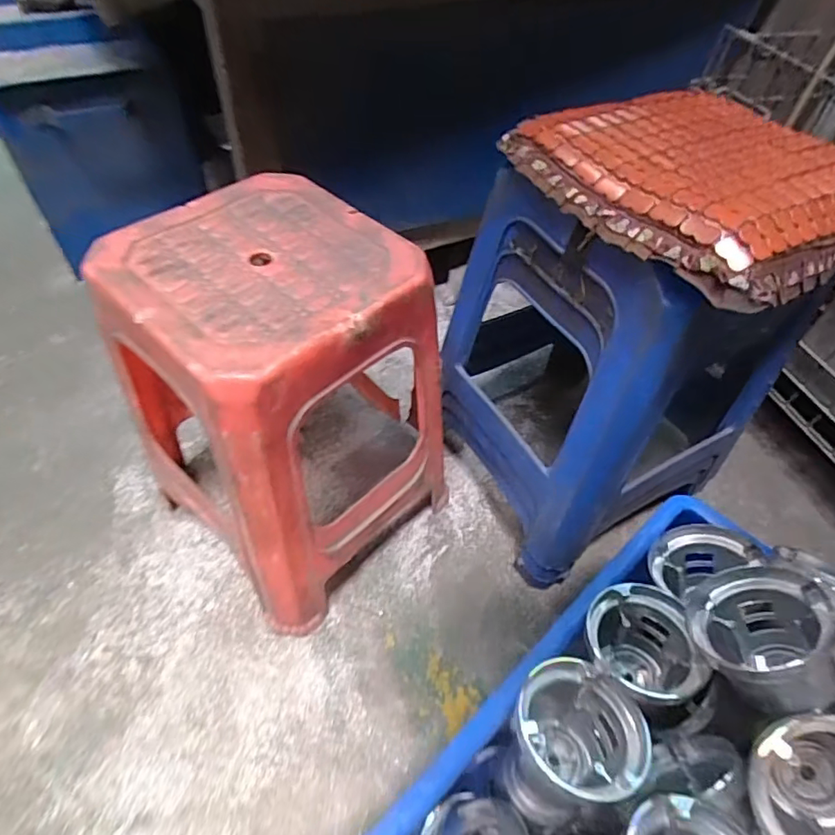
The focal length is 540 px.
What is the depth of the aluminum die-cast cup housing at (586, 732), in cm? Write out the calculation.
Edges: (560, 656), (560, 827)
Physical span ≈ 13.2 cm
Span in the image = 827 - 656 = 171 px
Distance = focal length * physical span / span in the image = 540 * 13.2 / 171 = 41.7 cm
